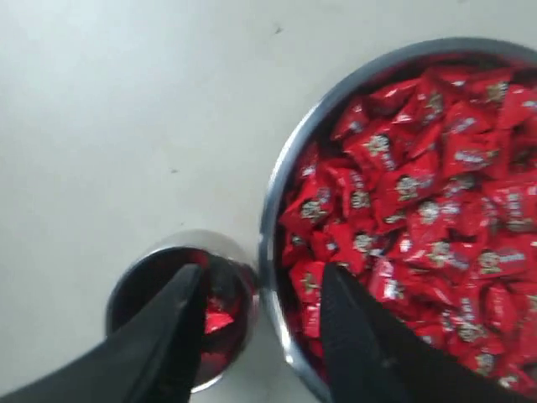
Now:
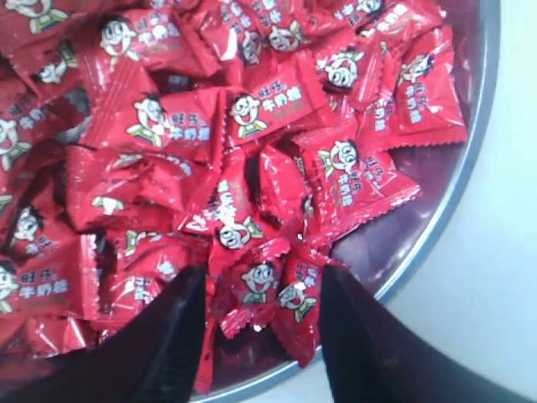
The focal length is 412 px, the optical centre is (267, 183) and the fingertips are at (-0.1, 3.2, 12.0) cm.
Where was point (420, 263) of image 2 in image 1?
out of view
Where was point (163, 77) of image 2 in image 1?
[451, 232]
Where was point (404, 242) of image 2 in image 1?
out of view
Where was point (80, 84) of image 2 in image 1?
[406, 228]
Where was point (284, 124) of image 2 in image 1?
[511, 272]
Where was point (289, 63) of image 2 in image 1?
[517, 239]
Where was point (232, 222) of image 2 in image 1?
[469, 323]
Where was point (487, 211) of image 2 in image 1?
out of view
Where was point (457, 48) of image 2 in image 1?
out of view
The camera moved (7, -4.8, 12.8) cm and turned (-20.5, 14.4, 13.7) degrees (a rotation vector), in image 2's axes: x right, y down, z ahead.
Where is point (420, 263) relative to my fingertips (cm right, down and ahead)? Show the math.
Same point in image 1: out of view, so can't triangulate
Estimated depth ≈ 17.2 cm
Right of the camera = (x - centre x) · depth / focal length = (420 - 267) · 17.2 / 412 = 6.4 cm
Down from the camera = (y - centre y) · depth / focal length = (263 - 183) · 17.2 / 412 = 3.3 cm
Offset = (right, down, depth) - fingertips = (6.4, 3.3, 17.2) - (-0.1, 3.2, 12.0) = (6.5, 0.1, 5.2) cm
Between the fingers? no
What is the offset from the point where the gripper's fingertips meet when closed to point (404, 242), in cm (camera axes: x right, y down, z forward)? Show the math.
Same point in image 1: out of view, so can't triangulate
Estimated depth ≈ 17.4 cm
Right of the camera = (x - centre x) · depth / focal length = (404 - 267) · 17.4 / 412 = 5.8 cm
Down from the camera = (y - centre y) · depth / focal length = (242 - 183) · 17.4 / 412 = 2.5 cm
Offset = (right, down, depth) - fingertips = (5.8, 2.5, 17.4) - (-0.1, 3.2, 12.0) = (5.9, -0.7, 5.4) cm
Between the fingers? no
